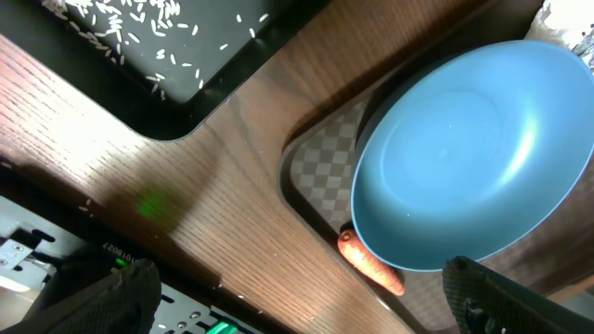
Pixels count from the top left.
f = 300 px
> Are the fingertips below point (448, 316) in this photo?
no
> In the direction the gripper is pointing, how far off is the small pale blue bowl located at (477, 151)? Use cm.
18.1 cm
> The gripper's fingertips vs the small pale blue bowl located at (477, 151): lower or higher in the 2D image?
lower
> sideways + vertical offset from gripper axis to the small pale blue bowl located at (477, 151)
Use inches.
right by 6.4 in; down by 1.4 in
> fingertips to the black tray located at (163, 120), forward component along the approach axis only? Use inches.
4.8 in
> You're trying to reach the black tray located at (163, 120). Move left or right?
left
